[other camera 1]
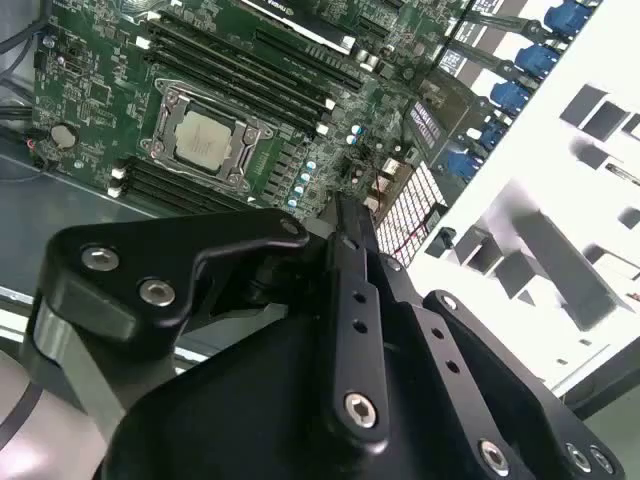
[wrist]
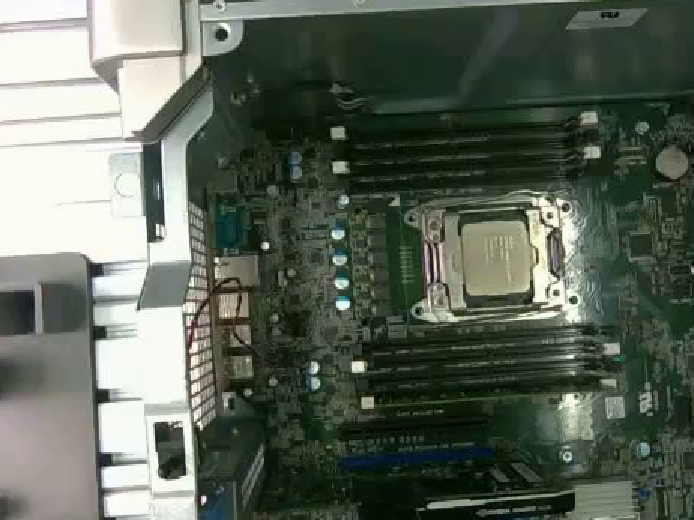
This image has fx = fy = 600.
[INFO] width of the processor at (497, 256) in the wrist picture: 4.1 cm
